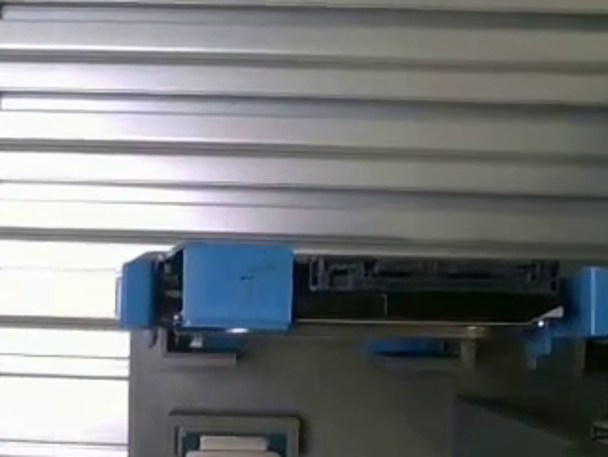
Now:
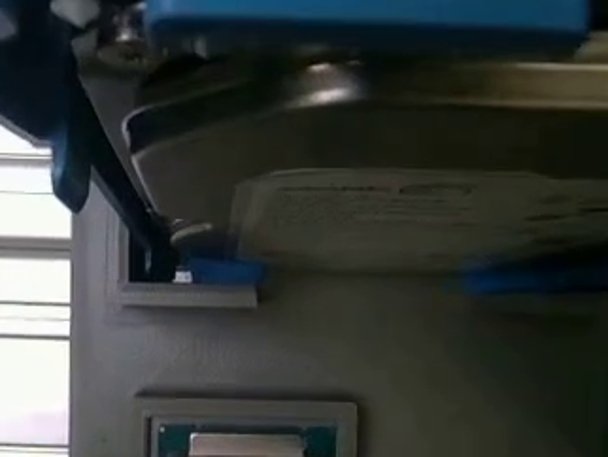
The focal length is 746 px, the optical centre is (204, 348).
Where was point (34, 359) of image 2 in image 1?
[106, 390]
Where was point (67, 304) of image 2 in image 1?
[127, 358]
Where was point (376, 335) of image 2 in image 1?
[312, 377]
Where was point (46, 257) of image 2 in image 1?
[114, 330]
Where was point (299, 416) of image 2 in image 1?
[265, 426]
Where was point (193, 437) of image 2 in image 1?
[202, 438]
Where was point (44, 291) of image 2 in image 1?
[113, 350]
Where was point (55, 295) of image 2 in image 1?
[120, 353]
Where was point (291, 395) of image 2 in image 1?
[261, 414]
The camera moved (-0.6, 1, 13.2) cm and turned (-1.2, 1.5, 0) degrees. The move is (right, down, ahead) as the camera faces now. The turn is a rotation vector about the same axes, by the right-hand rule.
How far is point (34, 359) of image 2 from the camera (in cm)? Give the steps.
Same point in image 1: (106, 390)
Lens distortion: small
With the camera's turn undone = (106, 390) rotated by (1.2, -1.5, 0) degrees = (86, 374)
Shift in x = 86 - 34 = 52 px
Pixels from centre = 86 - 204 = -118 px
Depth = (focal length × move right - pixels from centre × move ahead) / shift = (746 × (-0.6) - (-118) × 13.2) / 52 = (-447.6 - (-1557.6)) / 52 = 1110 / 52 = 21.3 cm
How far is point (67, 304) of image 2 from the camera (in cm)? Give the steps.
Same point in image 1: (127, 358)
Lens distortion: small
With the camera's turn undone = (127, 358) rotated by (1.2, -1.5, 0) degrees = (107, 342)
Shift in x = 107 - 67 = 40 px
Pixels from centre = 107 - 204 = -97 px
Depth = (focal length × move right - pixels from centre × move ahead) / shift = (746 × (-0.6) - (-97) × 13.2) / 40 = (-447.6 - (-1280.4)) / 40 = 832.8 / 40 = 20.8 cm
